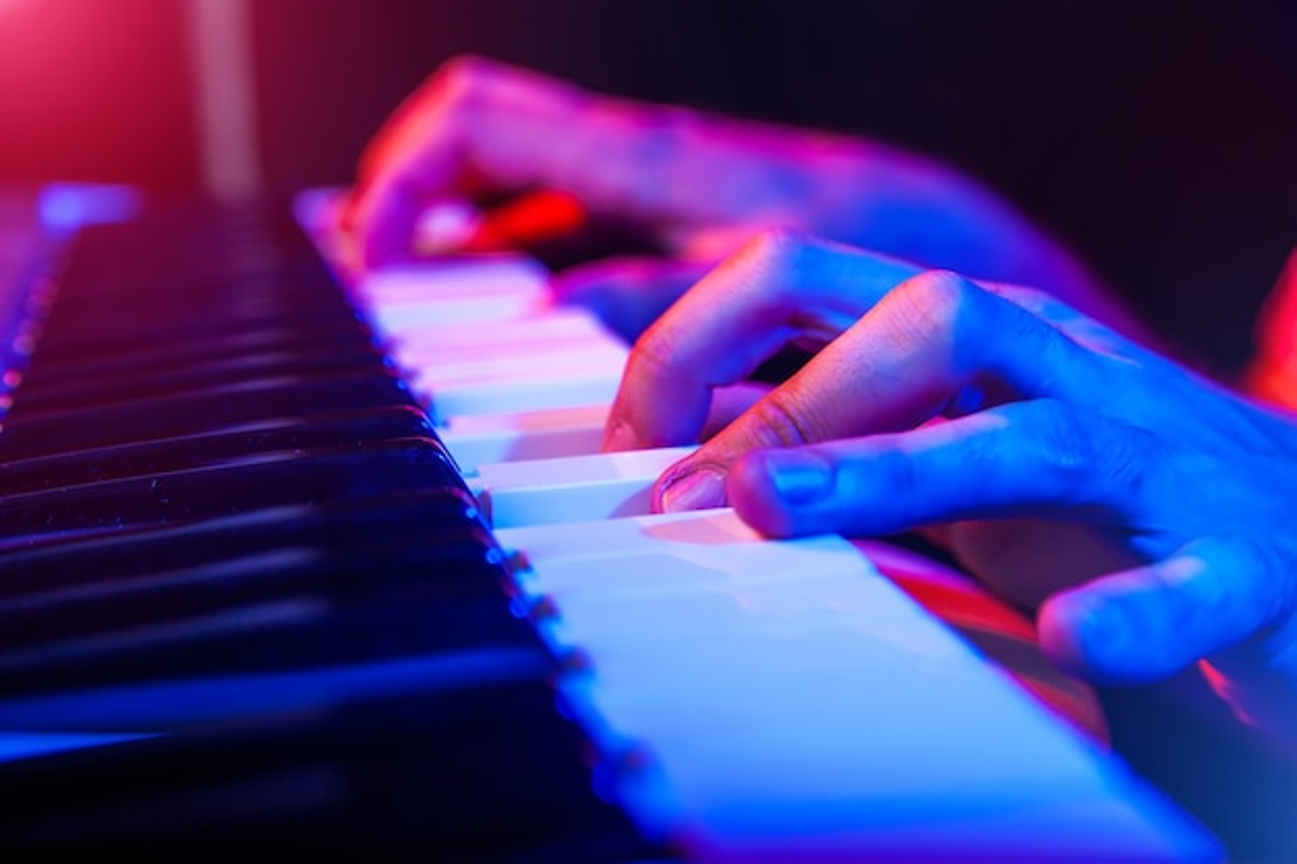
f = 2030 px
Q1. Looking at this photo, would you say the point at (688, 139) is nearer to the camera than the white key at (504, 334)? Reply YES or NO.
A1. NO

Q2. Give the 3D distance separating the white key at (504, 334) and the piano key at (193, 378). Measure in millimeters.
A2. Roughly 93 mm.

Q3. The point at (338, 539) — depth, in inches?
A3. That's 13.8 in.

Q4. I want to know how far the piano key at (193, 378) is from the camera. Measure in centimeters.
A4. Approximately 44.6 cm.

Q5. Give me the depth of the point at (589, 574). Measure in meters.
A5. Roughly 0.347 m from the viewpoint.

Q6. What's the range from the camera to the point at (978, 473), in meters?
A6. 0.364 m from the camera.

